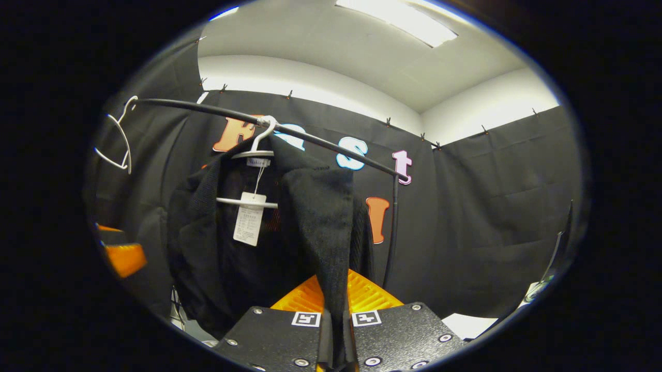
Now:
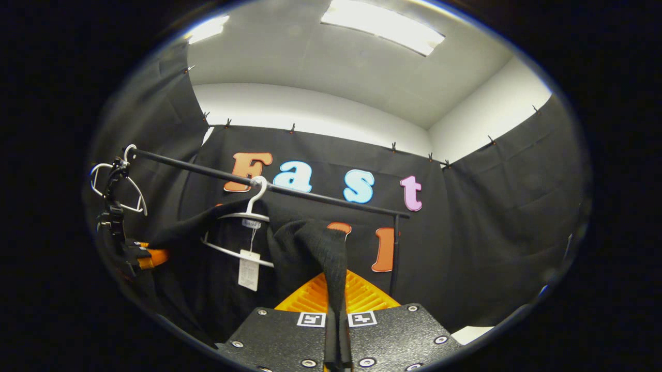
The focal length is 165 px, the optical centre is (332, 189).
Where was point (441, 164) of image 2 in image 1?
[432, 145]
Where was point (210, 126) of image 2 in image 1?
[204, 91]
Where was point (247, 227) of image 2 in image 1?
[253, 167]
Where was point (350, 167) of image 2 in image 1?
[344, 134]
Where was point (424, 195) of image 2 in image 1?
[414, 170]
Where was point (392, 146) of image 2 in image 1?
[386, 121]
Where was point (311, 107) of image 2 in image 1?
[308, 78]
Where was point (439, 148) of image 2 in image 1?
[431, 131]
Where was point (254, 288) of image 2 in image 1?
[254, 242]
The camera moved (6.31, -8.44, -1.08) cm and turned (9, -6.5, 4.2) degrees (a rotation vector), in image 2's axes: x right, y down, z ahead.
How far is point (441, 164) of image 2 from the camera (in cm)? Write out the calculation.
Match in image 1: (432, 145)
Lens distortion: too large to triangulate
Depth: about 136.2 cm
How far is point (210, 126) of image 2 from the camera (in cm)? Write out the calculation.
Match in image 1: (204, 91)
Lens distortion: too large to triangulate
Depth: about 108.8 cm
